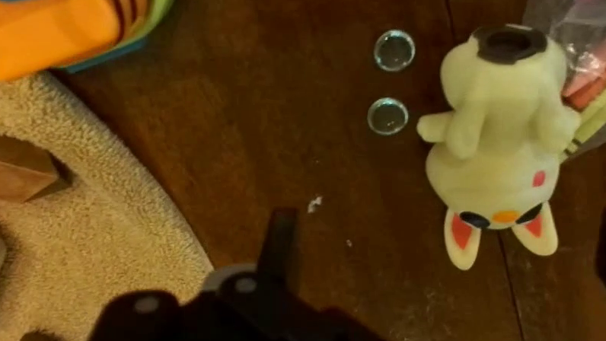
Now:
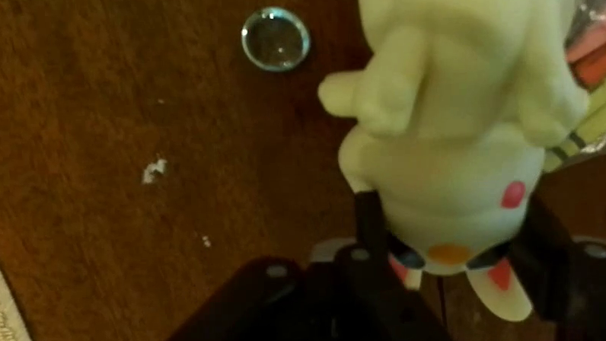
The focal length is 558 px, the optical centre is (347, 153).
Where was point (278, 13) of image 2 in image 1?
[388, 101]
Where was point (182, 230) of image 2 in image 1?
[334, 238]
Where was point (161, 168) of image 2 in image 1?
[318, 202]
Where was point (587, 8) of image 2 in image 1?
[573, 66]
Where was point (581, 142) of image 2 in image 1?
[578, 143]
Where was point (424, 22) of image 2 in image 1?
[487, 109]
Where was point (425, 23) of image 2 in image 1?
[487, 110]
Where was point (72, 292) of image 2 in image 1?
hidden
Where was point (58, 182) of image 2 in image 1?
[256, 220]
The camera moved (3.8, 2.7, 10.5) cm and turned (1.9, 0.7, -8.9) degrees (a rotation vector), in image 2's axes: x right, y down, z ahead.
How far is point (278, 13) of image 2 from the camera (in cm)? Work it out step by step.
Match in image 1: (388, 101)
Lens distortion: small
Without the rotation = (388, 101) rotated by (-1.9, -0.7, 8.9) degrees = (387, 126)
Shift in y = 126 − 13 = 113 px
Pixels from centre = 126 − 153 = -27 px
Depth = (focal length × move down − pixels from centre × move ahead) ÷ shift = (558 × 2.7 − (-27) × 10.5) ÷ 113 = (1506.6 − (-283.5)) ÷ 113 = 1790.1 ÷ 113 = 15.8 cm
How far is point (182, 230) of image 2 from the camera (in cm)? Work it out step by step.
Match in image 1: (334, 238)
Lens distortion: small
Without the rotation = (334, 238) rotated by (-1.9, -0.7, 8.9) degrees = (313, 253)
Shift in x = 313 − 182 = 131 px
Pixels from centre = 313 − 347 = -34 px
Depth = (focal length × move right − pixels from centre × move ahead) ÷ shift = (558 × 3.8 − (-34) × 10.5) ÷ 131 = (2120.4 − (-357)) ÷ 131 = 2477.4 ÷ 131 = 18.9 cm
